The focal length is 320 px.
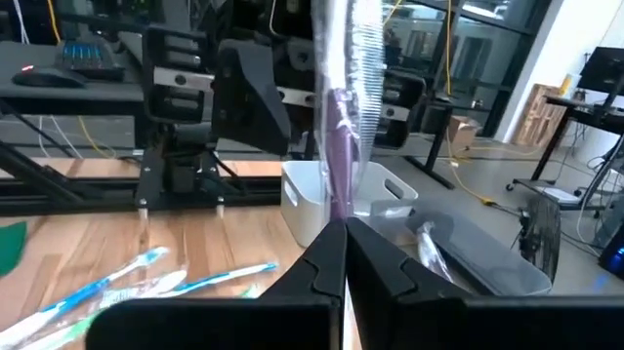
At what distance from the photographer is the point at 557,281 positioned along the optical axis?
198.4cm

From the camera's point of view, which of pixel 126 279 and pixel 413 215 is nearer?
pixel 126 279

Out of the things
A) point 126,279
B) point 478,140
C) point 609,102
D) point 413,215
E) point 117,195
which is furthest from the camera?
point 478,140

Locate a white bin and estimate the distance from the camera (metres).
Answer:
[305,212], 0.436 metres

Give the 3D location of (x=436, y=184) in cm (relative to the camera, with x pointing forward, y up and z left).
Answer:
(308.1, -9.6, -122.4)

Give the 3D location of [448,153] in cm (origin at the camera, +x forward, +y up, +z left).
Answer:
(401.7, 27.6, -176.2)

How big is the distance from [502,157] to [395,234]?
4.789 metres

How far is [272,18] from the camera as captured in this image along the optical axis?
19.9 centimetres

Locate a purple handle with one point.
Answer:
(342, 116)

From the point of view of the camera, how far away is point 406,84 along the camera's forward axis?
8.97 inches

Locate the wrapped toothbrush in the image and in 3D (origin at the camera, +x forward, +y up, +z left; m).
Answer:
(339, 215), at (0.107, -0.014, -0.009)

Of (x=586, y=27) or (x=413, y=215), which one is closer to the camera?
(x=413, y=215)

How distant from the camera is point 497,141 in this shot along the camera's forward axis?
5.299 meters

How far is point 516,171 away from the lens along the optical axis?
3.994 m

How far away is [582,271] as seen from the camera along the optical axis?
2.145m

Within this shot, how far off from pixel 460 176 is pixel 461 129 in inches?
44.51

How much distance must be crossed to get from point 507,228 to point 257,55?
9.352 ft

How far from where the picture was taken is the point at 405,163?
3537mm

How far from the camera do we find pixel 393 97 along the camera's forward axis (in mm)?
229

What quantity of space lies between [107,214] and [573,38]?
5.526 metres
